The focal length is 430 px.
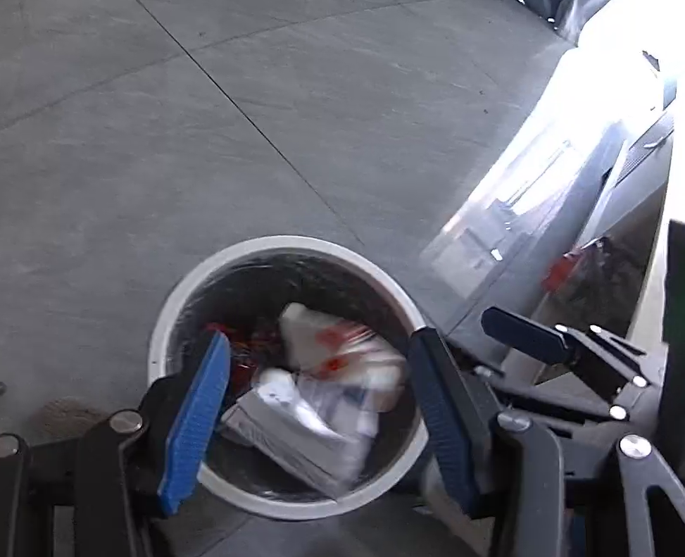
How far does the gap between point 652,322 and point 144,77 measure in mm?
934

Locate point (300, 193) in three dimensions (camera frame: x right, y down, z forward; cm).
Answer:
(-7.5, -15.2, 76.2)

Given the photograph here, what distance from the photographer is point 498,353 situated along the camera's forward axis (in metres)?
0.77

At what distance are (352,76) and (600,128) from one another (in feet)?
3.45

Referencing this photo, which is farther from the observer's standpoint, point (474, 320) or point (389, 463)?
point (474, 320)

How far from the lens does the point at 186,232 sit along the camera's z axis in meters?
0.65

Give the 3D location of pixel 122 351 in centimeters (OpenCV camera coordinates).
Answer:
(-30.3, 10.9, 54.1)

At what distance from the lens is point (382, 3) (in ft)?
3.96

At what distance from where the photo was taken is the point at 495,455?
7.4cm

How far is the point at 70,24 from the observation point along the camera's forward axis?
0.75 meters

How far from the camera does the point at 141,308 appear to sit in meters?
0.58

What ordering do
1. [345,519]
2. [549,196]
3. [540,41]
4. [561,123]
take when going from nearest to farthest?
[345,519] → [549,196] → [561,123] → [540,41]

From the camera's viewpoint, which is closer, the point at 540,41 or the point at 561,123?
the point at 561,123

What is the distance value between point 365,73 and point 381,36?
220 mm

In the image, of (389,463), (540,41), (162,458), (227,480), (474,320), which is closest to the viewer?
(162,458)

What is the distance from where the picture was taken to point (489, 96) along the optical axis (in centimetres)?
114.6

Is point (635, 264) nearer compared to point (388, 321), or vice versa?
point (388, 321)

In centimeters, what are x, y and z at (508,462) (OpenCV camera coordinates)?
(3.1, 3.5, 7.1)

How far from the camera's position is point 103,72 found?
0.73 m

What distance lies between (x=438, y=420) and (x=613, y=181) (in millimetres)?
1091

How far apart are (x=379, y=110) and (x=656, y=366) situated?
0.88m

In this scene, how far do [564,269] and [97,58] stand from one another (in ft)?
3.34

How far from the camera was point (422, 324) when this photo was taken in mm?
406
